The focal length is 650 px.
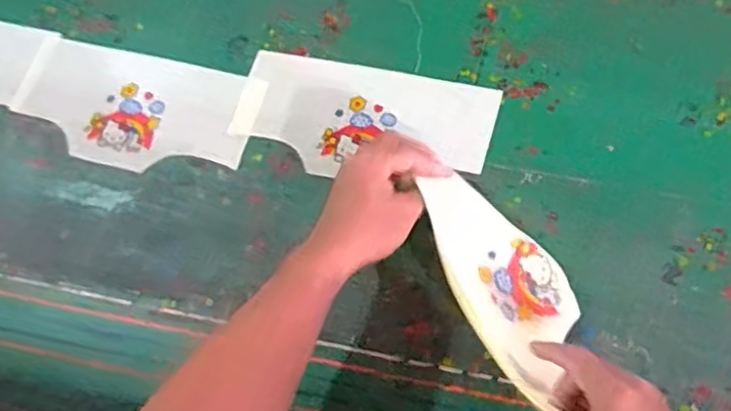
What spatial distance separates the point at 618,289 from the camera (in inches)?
24.05

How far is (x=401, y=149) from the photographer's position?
1.992 feet

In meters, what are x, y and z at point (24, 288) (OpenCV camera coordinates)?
(-0.345, 0.084, 0.749)

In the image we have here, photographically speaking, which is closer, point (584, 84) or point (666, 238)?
point (666, 238)

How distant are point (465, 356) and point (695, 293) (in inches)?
9.19

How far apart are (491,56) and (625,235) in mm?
254

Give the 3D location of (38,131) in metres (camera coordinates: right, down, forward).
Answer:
(-0.361, -0.085, 0.805)

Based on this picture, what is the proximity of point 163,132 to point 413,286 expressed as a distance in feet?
1.11

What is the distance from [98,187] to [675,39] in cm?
65.9

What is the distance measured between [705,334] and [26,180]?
0.74 meters

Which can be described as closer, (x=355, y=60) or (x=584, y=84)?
(x=584, y=84)

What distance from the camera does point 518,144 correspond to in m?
0.69

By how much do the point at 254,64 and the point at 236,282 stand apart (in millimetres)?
253

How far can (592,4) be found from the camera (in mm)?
716

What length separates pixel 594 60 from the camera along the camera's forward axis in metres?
0.69

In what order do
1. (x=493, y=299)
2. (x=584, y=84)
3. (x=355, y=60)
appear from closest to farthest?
(x=493, y=299)
(x=584, y=84)
(x=355, y=60)

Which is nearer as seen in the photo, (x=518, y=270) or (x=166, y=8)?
(x=518, y=270)

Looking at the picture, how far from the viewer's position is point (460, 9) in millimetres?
752

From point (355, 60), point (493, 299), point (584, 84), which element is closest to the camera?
point (493, 299)

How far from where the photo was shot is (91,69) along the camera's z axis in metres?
0.81

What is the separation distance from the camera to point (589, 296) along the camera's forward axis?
61.7 centimetres

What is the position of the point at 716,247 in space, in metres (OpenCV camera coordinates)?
(0.349, 0.043, 0.608)

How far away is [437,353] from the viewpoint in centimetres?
63.4
